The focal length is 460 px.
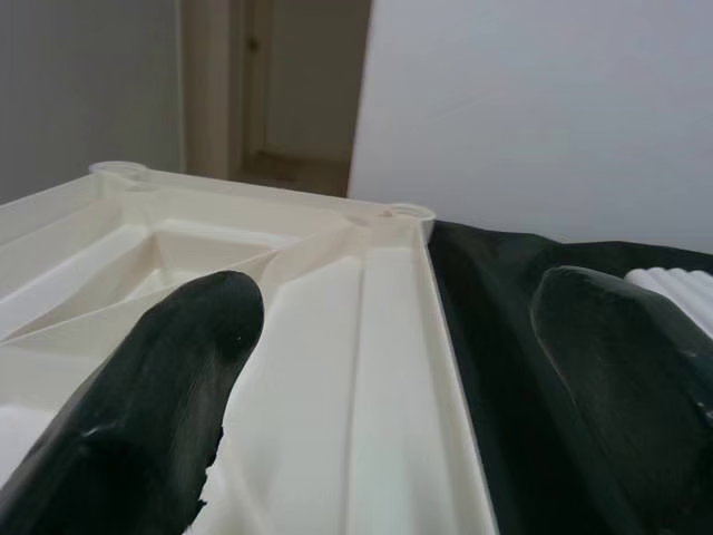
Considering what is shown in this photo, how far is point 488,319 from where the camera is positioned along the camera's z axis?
34.0cm

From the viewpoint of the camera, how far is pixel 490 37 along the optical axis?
21.44 inches

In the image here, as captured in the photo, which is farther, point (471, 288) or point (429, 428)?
point (471, 288)

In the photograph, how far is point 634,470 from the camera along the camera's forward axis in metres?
0.068

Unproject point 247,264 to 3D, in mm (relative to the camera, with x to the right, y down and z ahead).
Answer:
(-85, -1, 329)

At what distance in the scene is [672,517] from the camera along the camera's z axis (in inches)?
2.43

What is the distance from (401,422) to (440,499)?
42mm

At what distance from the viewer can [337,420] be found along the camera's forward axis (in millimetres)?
203

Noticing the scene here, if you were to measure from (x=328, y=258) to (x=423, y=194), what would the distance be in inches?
10.54

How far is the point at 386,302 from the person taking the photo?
12.21 inches

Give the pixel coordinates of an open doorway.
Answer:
[302, 88]

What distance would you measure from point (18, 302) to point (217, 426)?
0.257 metres

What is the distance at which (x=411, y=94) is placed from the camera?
0.573 meters

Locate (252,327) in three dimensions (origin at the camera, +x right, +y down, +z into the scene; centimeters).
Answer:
(-2.3, 1.3, 9.4)

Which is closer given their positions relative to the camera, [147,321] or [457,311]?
[147,321]

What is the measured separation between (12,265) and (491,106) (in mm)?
525

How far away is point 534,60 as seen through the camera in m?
0.552

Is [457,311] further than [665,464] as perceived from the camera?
Yes
